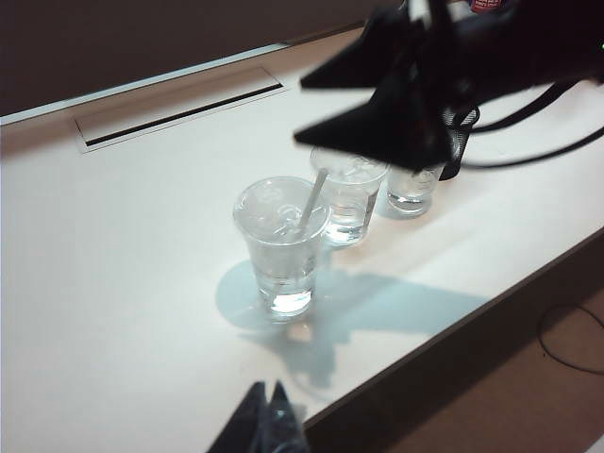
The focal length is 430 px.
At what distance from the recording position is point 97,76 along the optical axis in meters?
0.786

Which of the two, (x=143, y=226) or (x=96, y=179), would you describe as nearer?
(x=143, y=226)

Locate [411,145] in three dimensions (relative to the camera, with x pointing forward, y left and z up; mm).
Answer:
(262, -62, 50)

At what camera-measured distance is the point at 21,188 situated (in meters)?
0.650

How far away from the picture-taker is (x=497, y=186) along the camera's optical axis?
2.162 feet

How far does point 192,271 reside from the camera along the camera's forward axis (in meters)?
0.546

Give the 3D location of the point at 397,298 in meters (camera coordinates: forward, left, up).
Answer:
(0.519, -0.106, -0.086)

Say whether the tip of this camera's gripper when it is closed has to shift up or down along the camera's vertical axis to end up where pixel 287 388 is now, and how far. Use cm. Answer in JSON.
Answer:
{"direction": "down", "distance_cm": 12.9}

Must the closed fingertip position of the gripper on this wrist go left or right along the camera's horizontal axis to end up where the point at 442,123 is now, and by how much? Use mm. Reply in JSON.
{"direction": "right", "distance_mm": 86}

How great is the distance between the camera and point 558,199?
0.640 meters

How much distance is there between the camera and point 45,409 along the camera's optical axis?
429mm

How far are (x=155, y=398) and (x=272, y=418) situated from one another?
15.76 inches

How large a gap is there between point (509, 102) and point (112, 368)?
793 mm

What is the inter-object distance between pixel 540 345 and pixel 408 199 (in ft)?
3.221

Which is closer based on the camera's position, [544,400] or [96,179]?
[96,179]

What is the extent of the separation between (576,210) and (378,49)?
1.514 ft

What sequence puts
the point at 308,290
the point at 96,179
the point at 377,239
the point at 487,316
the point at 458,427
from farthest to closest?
the point at 487,316 > the point at 458,427 > the point at 96,179 > the point at 377,239 > the point at 308,290

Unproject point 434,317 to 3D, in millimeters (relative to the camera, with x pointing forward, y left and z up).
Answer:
(502, -146, -105)

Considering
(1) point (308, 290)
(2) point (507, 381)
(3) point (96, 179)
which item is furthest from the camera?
(2) point (507, 381)

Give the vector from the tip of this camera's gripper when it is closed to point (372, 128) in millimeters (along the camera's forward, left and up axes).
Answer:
(182, -49, 102)

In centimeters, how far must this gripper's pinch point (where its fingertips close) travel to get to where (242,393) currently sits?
37.5

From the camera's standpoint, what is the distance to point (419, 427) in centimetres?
113.5

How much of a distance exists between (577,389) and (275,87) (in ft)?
3.793

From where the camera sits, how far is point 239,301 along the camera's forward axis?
515 mm

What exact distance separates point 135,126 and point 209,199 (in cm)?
24.2

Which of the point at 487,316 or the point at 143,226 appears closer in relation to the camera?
the point at 143,226

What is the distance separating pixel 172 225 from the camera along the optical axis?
1.969ft
